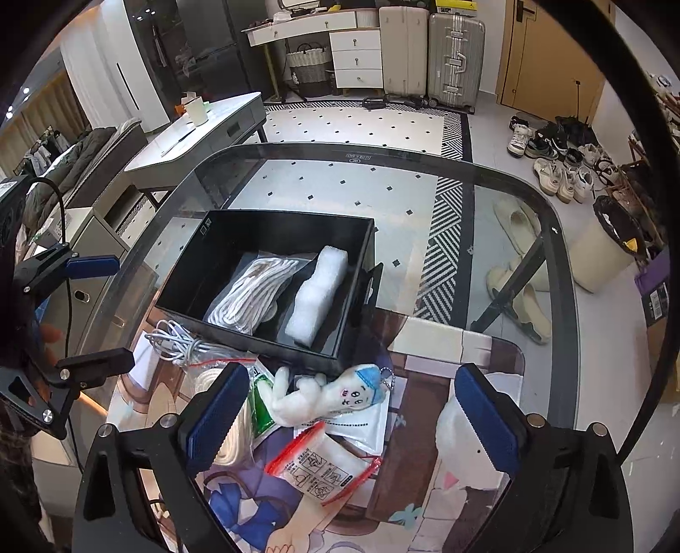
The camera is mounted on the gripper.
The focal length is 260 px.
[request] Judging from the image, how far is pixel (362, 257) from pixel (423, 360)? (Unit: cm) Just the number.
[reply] 10.6
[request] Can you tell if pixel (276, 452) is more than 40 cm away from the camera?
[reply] No.
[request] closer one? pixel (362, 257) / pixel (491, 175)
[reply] pixel (362, 257)
